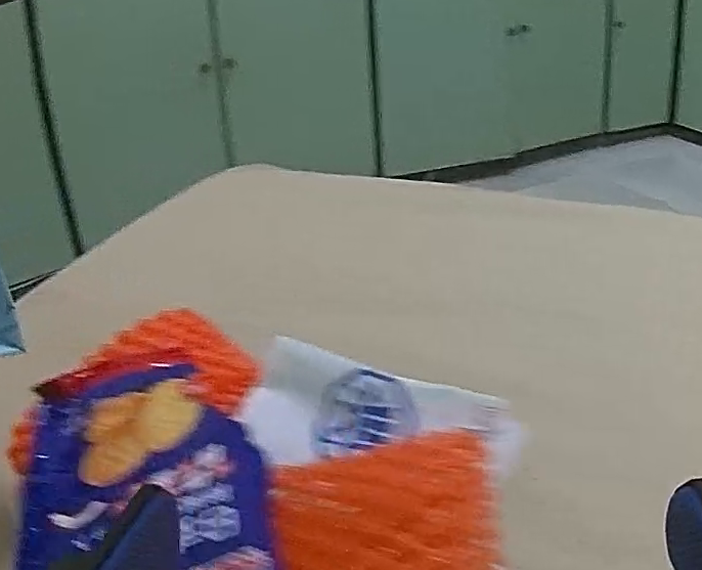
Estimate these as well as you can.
<question>Measure how far point <138, 368> and point <644, 91> are from each other. (Unit: centimeters) Return JSON.</question>
<answer>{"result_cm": 242.5}</answer>
<question>Nearer to camera: point <320, 192>, or point <681, 529>? Return JSON.</question>
<answer>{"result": "point <681, 529>"}</answer>
<question>Range to point <644, 91>? (Unit: centimeters) Return JSON.</question>
<answer>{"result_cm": 217.1}</answer>
<question>Tell me the distance from the viewpoint to point <602, 54>. (Unit: centimeters) Return JSON.</question>
<answer>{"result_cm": 199.8}</answer>
<question>distance from camera to point <138, 368>? (Unit: centimeters) Return JSON.</question>
<answer>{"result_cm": 22.3}</answer>
<question>I'd like to know the distance between point <534, 74> and point <602, 54>. (Unit: centimeters) Return JSON.</question>
<answer>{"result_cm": 33.5}</answer>
<question>Not the pixel distance, the real one: how far is point <320, 192> from point <681, 529>? (Unit: centimeters) Return JSON.</question>
<answer>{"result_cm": 45.0}</answer>
<question>How far away from the viewer does point <371, 513> sit? (Unit: centimeters) Return JSON.</question>
<answer>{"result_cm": 15.0}</answer>
